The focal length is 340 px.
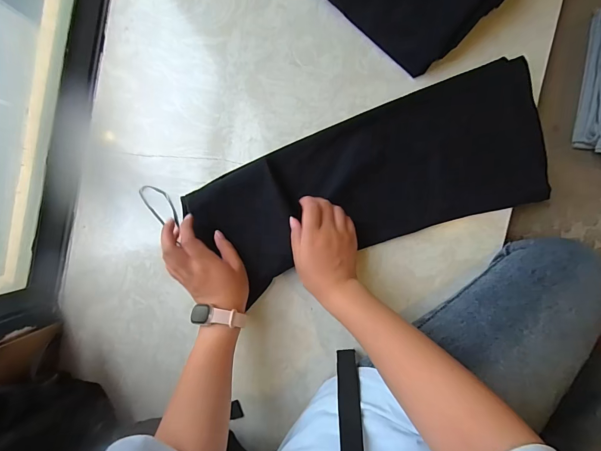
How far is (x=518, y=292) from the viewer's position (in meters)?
0.38

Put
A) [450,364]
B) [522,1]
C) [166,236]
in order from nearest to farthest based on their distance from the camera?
[450,364] < [166,236] < [522,1]

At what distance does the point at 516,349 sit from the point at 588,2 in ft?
1.65

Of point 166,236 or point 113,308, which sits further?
point 113,308

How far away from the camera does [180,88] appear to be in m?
0.48

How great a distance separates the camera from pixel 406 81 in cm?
45.6

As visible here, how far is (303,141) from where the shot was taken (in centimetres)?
47.2

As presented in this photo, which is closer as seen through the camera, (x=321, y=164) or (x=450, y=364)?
(x=450, y=364)

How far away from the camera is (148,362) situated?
1.630ft

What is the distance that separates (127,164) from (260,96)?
0.699ft

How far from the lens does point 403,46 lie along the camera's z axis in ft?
1.44

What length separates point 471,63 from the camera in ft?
1.48

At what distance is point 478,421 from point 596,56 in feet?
1.65

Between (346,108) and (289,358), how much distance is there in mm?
354

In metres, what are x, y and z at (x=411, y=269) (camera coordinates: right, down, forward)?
(0.148, 0.059, 0.466)

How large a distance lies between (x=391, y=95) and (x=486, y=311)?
11.40 inches

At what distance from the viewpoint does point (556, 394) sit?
38.0 centimetres

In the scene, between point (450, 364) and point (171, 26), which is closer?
point (450, 364)

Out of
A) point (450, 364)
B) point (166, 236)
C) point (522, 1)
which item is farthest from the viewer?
point (522, 1)

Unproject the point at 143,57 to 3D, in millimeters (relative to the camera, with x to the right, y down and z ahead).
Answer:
(-226, -241, 480)

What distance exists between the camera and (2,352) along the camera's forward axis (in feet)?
1.32

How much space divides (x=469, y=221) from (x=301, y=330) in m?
0.27

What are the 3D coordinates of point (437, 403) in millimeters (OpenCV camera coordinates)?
(112, 147, 287)
